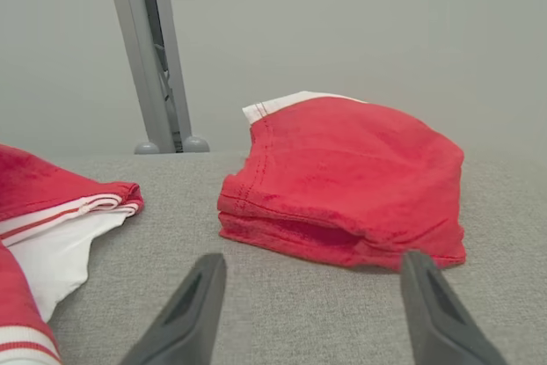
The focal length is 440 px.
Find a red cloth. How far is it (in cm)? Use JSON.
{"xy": [340, 197], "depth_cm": 26.6}
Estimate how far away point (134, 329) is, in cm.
22.1
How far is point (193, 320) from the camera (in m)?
0.085
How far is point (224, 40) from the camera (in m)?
0.614
